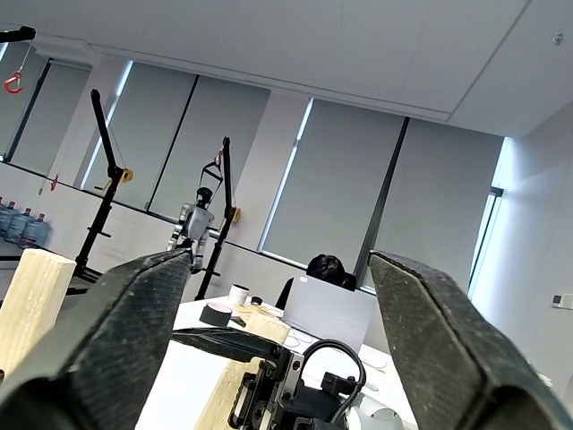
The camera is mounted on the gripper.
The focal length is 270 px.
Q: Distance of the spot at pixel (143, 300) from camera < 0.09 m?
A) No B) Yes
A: B
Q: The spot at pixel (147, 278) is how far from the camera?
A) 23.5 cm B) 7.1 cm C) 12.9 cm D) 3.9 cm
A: B
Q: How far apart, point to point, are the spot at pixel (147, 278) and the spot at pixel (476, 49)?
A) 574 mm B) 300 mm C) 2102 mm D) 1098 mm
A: C
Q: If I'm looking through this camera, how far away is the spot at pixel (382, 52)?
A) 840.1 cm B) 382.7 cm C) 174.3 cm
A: C
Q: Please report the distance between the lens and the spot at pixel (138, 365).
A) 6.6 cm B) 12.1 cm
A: A
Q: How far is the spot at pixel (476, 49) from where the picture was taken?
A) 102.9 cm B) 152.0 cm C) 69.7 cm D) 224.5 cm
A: B
